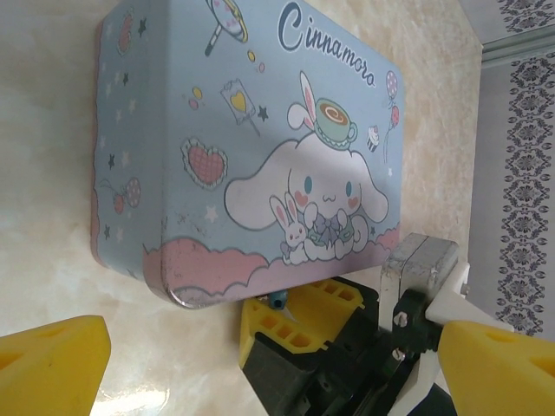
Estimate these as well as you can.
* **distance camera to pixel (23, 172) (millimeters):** 142
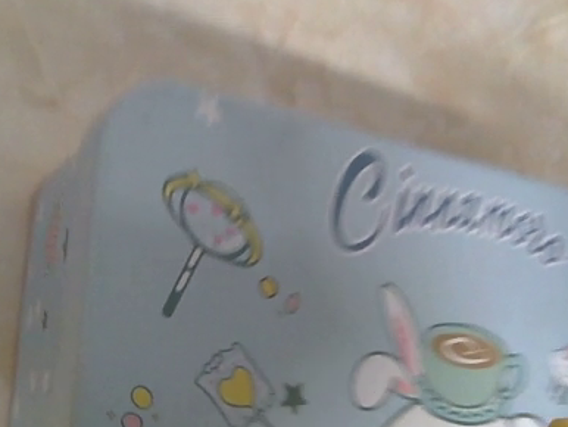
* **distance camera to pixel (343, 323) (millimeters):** 119
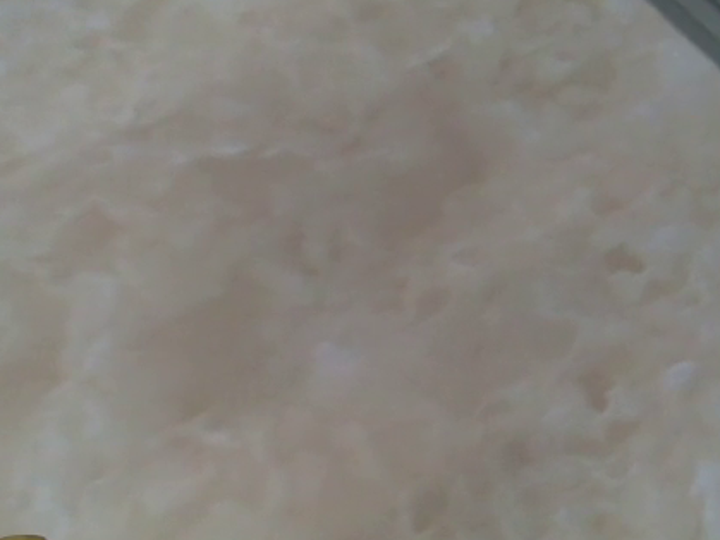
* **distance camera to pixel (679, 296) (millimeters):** 226
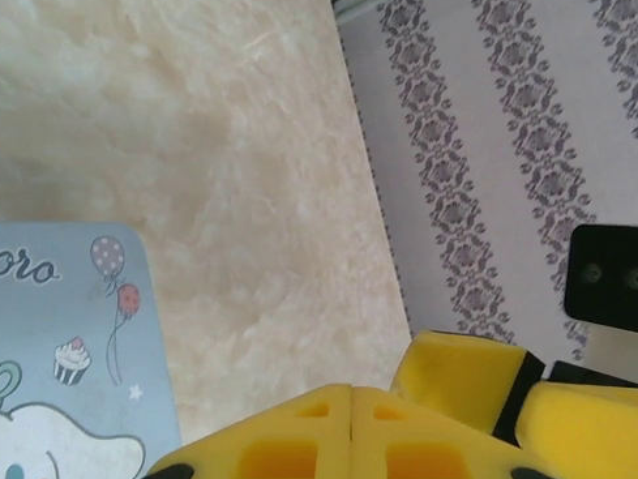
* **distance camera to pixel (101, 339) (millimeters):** 201
